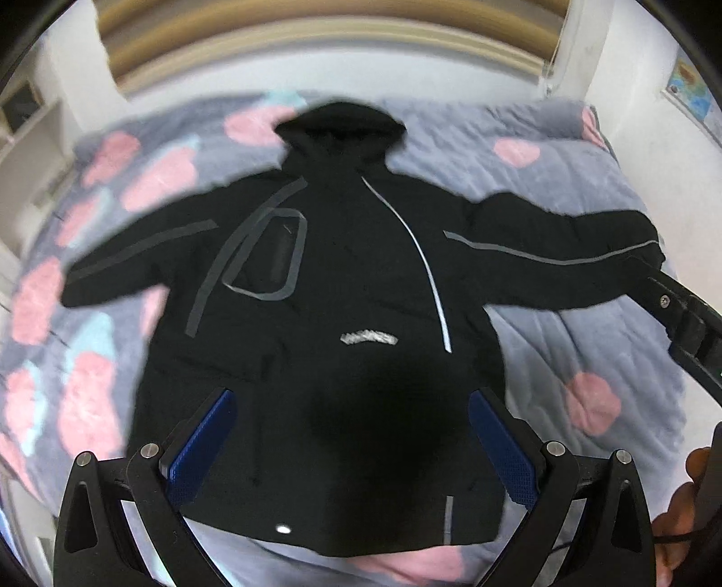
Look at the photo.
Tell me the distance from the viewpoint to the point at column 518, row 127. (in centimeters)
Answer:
52
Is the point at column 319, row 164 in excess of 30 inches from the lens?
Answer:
No
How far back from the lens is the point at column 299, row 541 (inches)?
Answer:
9
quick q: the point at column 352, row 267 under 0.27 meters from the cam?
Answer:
No
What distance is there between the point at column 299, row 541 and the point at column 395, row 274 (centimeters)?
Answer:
38
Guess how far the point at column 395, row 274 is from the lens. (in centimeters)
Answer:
39
